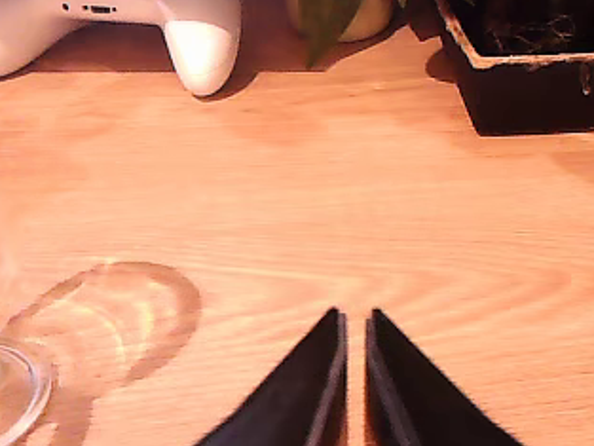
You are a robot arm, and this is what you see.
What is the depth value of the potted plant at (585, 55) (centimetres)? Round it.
38 centimetres.
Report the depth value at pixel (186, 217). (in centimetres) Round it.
38 centimetres.
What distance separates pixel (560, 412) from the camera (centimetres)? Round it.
28 centimetres.
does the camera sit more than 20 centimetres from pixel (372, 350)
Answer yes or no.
No.
